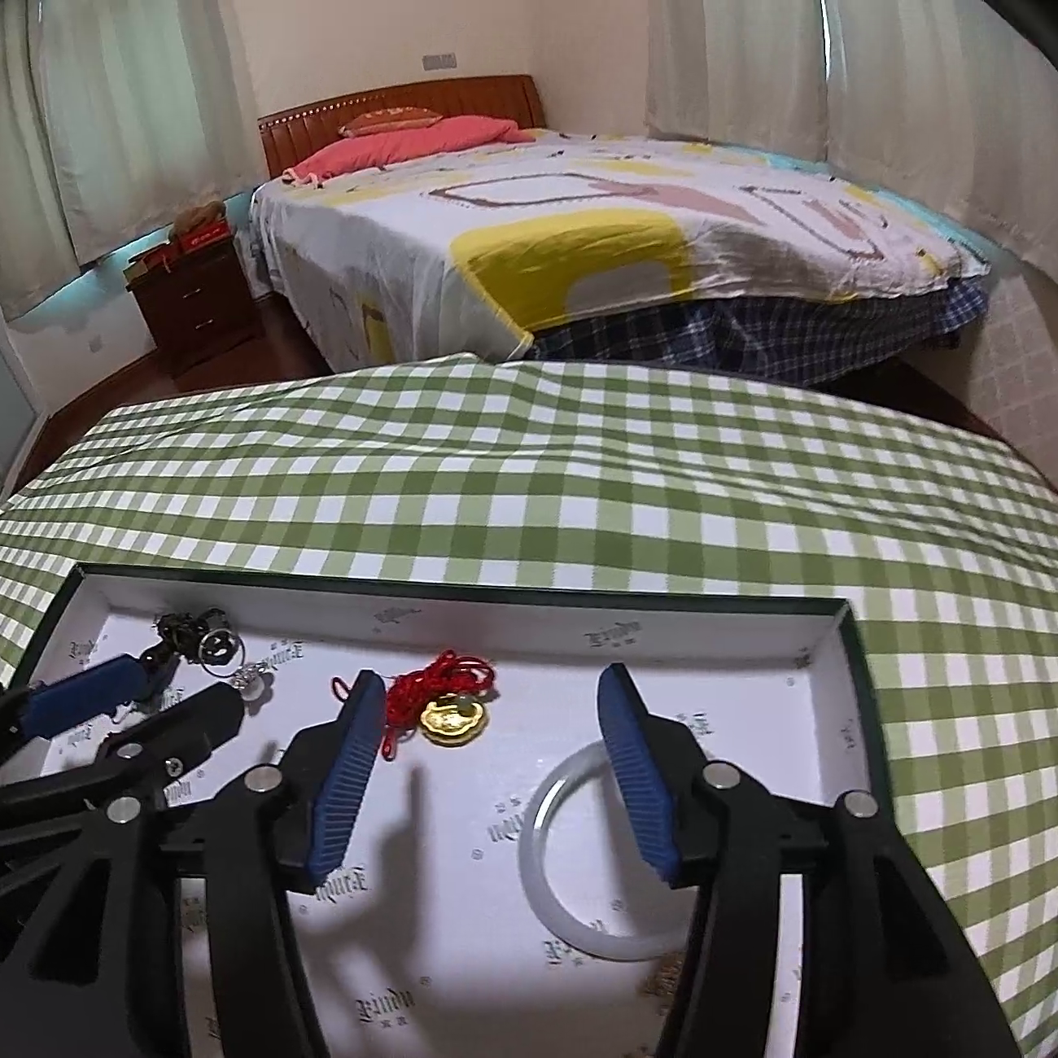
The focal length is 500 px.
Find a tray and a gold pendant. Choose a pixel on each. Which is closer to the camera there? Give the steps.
Tray: pixel (425, 949), depth ≈ 11.0 cm
Gold pendant: pixel (456, 718), depth ≈ 15.4 cm
Depths: 11.0 < 15.4
Answer: tray
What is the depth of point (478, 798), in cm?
14.0
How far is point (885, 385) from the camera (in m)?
0.718
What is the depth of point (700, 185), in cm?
51.8
